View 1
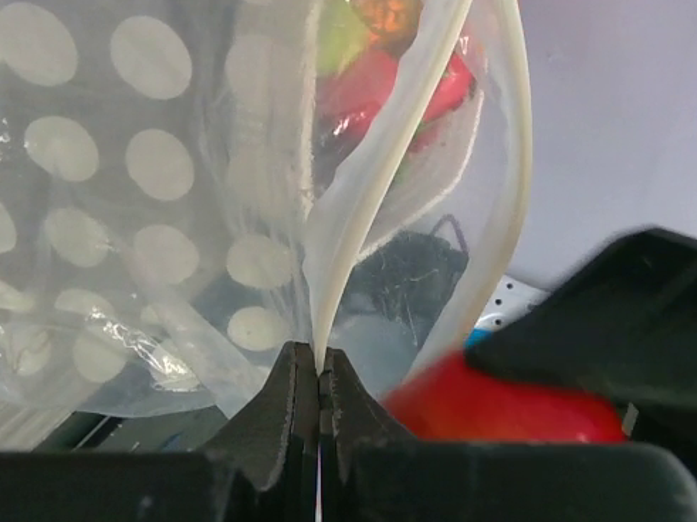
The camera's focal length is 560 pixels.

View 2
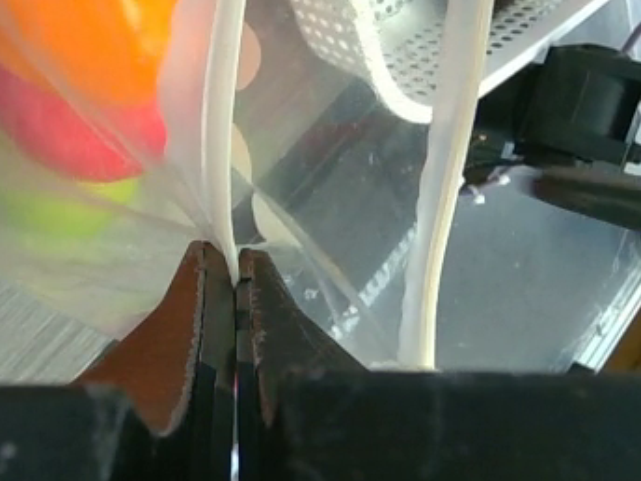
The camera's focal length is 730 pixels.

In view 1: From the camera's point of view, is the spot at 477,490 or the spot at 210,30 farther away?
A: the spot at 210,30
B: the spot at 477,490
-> A: the spot at 210,30
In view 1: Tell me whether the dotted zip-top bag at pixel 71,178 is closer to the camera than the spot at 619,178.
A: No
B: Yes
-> B: Yes
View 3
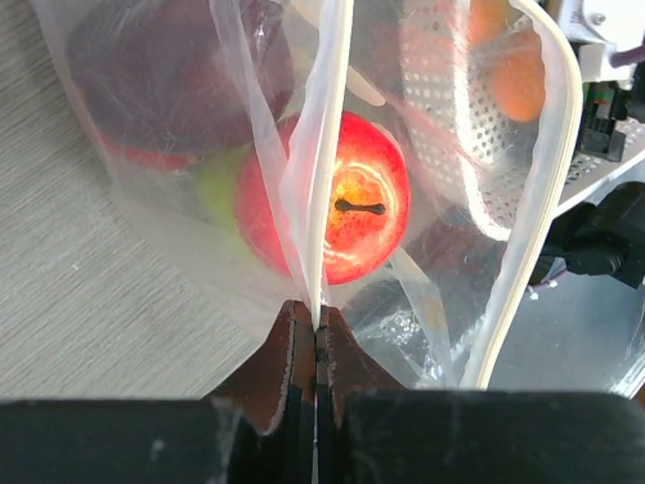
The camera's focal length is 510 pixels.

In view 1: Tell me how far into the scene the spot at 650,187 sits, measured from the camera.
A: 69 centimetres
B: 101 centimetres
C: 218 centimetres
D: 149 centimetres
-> A: 69 centimetres
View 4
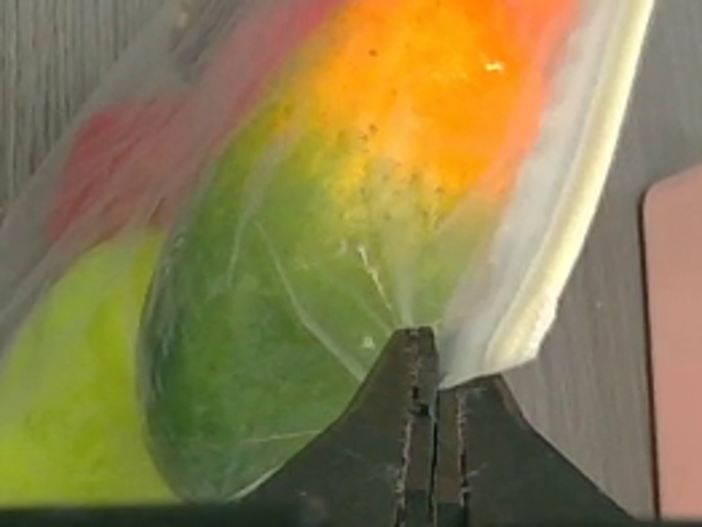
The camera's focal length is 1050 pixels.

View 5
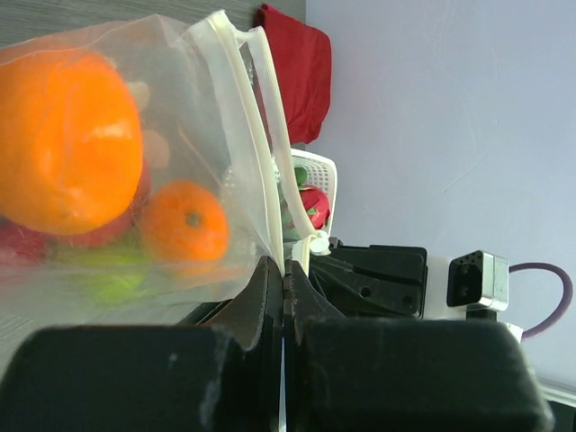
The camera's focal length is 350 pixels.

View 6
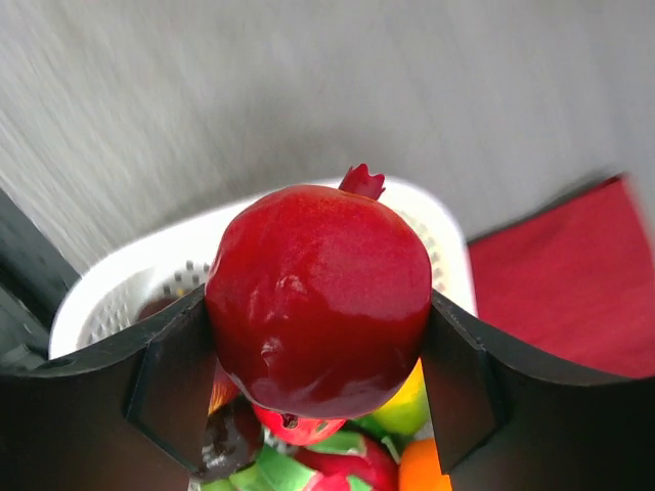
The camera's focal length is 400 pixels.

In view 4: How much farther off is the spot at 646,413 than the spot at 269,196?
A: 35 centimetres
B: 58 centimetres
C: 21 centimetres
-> A: 35 centimetres
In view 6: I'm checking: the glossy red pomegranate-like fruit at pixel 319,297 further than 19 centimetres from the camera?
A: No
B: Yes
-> A: No
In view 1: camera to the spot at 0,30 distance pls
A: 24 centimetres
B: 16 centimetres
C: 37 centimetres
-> A: 24 centimetres
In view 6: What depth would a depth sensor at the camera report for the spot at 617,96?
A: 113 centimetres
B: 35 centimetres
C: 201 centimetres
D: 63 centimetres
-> B: 35 centimetres
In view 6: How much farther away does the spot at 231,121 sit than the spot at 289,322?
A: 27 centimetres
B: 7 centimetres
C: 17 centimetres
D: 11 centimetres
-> C: 17 centimetres
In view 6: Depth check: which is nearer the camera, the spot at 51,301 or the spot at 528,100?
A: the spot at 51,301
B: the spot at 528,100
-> A: the spot at 51,301
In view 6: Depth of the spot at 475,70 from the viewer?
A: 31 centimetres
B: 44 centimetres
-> A: 31 centimetres
